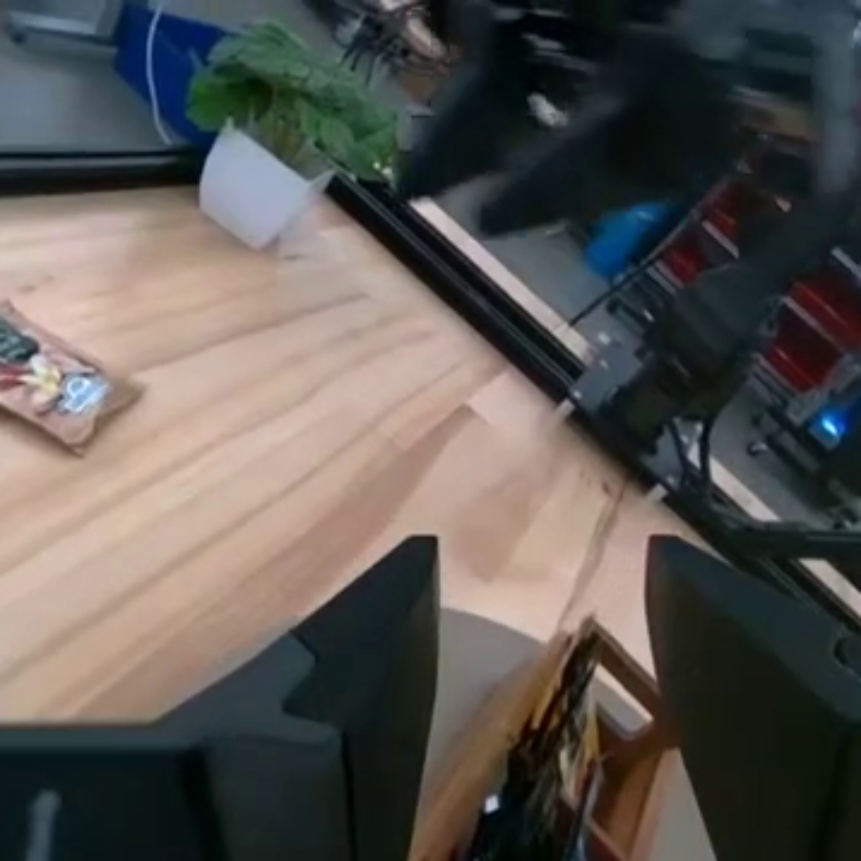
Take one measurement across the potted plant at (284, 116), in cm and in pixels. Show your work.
Real size ≈ 11.6 cm
Endpoints: (204, 165), (355, 75)
Size in the image = √((355 − 204)² + (165 − 75)²) = 176 px
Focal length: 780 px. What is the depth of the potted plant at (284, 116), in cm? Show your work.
Distance from the camera = focal length × real size / size in the image = 780 × 11.6 / 176 = 51.4 cm
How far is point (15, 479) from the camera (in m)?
0.308
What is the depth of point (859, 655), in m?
0.068
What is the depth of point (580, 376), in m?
0.705
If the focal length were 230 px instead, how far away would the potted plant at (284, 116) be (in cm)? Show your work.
Distance from the camera = focal length × real size / size in the image = 230 × 11.6 / 176 = 15.2 cm
